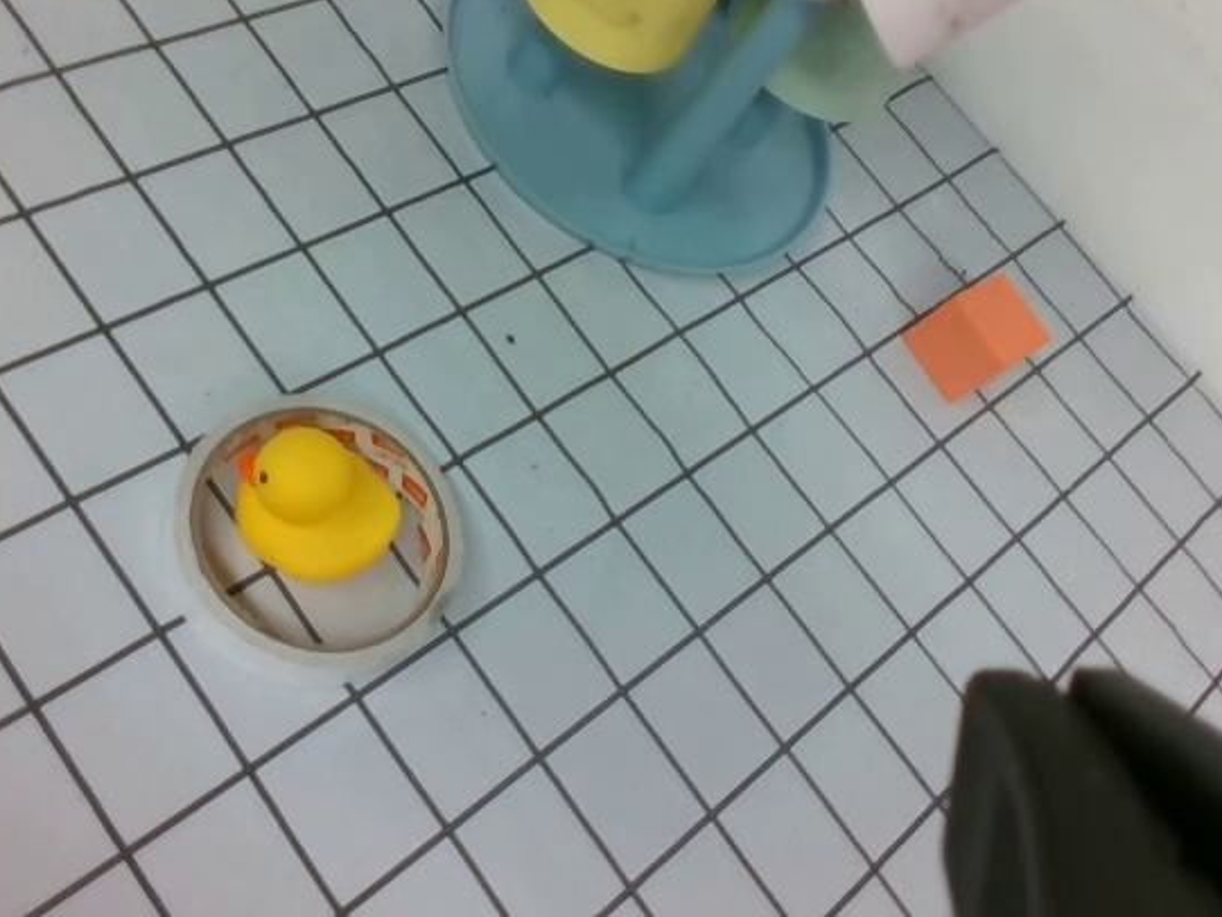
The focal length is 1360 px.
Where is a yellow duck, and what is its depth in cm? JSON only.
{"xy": [319, 516], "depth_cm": 41.3}
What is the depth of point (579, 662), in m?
0.46
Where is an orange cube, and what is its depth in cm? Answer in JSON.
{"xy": [985, 328], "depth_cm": 57.6}
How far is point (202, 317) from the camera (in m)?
0.47
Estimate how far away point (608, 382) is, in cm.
52.4
